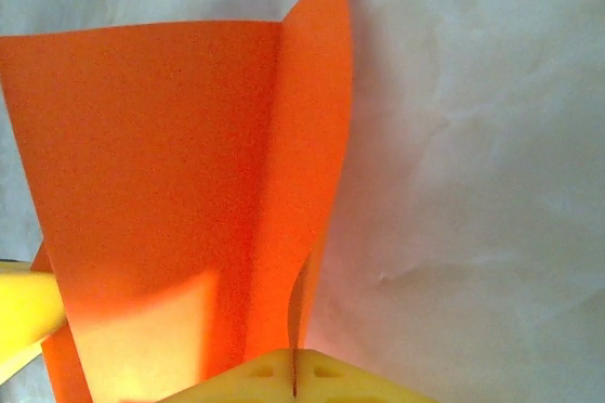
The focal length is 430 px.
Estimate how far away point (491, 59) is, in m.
0.08
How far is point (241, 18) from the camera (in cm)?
13.0
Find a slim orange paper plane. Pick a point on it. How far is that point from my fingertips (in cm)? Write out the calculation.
Where the fingertips would meet: pixel (293, 372), depth ≈ 9.3 cm
Slim orange paper plane: pixel (183, 144), depth ≈ 10.7 cm
Forward = object depth - fingertip depth = 10.7 - 9.3 = 1.4 cm
Right of the fingertips ≈ -2.7 cm
Down from the fingertips ≈ -5.2 cm
Total distance = √(forward² + right² + down²) = √(1.4² + (-2.7)² + (-5.2)²) = 6.0 cm
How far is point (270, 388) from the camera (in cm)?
7.3
